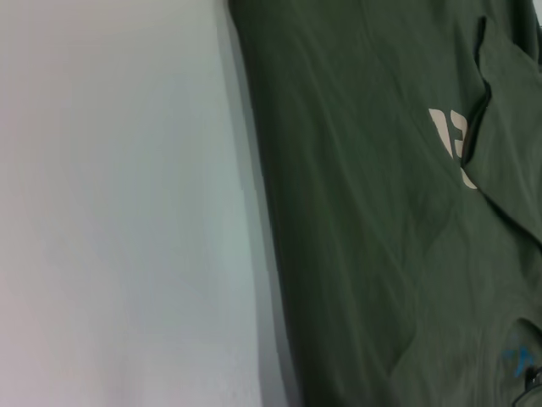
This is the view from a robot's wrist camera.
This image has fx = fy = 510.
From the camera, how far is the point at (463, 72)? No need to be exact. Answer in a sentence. That's 39 cm.
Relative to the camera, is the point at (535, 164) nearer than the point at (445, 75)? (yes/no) no
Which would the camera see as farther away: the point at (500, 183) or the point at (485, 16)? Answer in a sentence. The point at (485, 16) is deeper.
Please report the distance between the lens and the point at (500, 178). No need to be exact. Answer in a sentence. It's roughly 39 cm from the lens.
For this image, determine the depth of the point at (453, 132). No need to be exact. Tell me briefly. Maybe 36 cm.
